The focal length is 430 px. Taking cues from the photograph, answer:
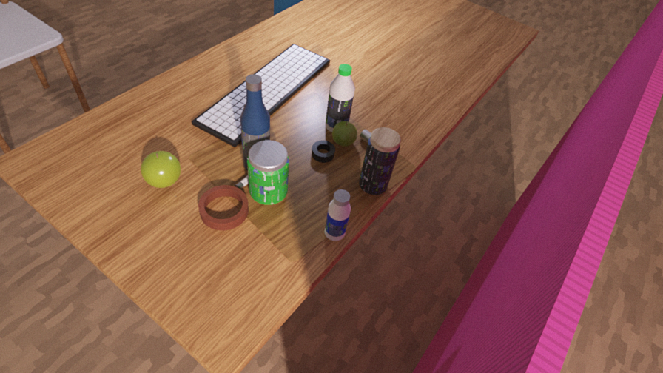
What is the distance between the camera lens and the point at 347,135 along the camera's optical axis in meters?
0.998

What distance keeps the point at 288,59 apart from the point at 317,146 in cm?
35.0

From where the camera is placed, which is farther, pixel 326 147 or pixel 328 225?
pixel 326 147

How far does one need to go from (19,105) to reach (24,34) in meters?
0.527

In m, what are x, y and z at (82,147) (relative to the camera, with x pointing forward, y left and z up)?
(0.950, 0.552, 0.086)

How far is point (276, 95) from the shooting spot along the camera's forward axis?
1114 millimetres

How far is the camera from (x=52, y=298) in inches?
60.94

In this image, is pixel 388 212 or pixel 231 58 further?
pixel 388 212

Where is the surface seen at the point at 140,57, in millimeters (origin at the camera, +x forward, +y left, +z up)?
(2505, 1118, 755)

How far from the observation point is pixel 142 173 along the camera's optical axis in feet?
2.835

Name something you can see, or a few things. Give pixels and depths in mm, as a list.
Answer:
- jar [268,172]: 824 mm
- keyboard [275,92]: 1116 mm
- bottle [254,117]: 838 mm

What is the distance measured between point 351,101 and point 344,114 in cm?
3.7

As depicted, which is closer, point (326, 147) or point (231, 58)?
point (326, 147)

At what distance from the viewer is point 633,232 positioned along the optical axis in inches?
80.52

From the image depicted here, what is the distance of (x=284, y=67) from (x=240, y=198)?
1.550 ft

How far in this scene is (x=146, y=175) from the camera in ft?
2.812

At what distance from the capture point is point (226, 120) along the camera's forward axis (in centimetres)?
103.2

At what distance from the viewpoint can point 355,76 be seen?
122.8 centimetres
